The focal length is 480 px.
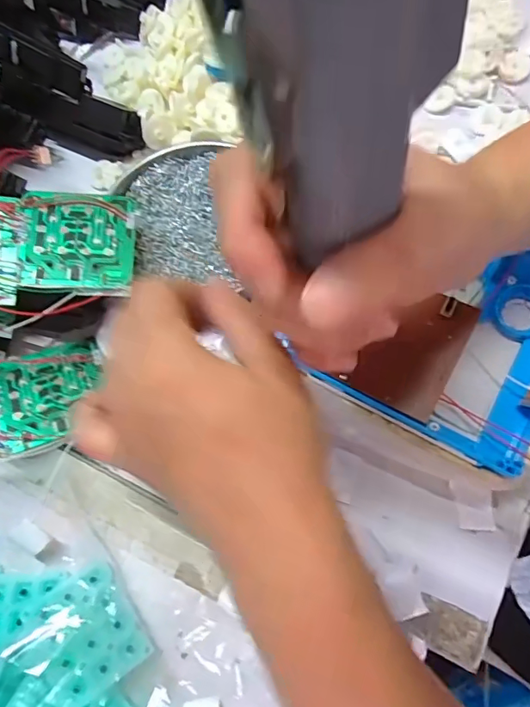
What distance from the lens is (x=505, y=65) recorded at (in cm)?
37.0

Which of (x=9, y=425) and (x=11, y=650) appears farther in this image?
(x=9, y=425)

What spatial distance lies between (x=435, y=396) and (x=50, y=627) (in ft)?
0.808

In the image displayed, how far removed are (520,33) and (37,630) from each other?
20.76 inches

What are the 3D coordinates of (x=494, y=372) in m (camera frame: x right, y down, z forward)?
(0.131, 0.011, 0.276)

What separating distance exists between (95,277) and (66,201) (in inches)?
2.32

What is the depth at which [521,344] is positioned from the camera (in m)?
0.278

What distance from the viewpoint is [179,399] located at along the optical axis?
0.581ft

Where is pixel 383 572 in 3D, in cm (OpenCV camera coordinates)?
(6.8, 12.6, 27.8)

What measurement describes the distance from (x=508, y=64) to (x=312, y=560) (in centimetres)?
39.5

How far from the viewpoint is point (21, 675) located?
25.1 cm

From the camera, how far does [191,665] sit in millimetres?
265

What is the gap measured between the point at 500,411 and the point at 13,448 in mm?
289

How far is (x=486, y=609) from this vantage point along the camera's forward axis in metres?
0.268

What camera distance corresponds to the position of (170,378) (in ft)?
0.586

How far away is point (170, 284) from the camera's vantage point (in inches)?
8.12

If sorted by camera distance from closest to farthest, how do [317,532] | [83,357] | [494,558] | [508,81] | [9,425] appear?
[317,532]
[494,558]
[9,425]
[83,357]
[508,81]

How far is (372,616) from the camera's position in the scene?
0.164 meters

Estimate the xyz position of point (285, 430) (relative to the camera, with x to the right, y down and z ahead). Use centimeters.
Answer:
(0.7, 2.8, 17.8)

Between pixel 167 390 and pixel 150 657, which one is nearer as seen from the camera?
pixel 167 390

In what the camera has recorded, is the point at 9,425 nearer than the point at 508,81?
Yes

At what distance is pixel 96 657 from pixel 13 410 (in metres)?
0.153

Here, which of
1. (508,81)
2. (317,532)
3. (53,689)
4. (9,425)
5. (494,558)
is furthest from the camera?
(508,81)
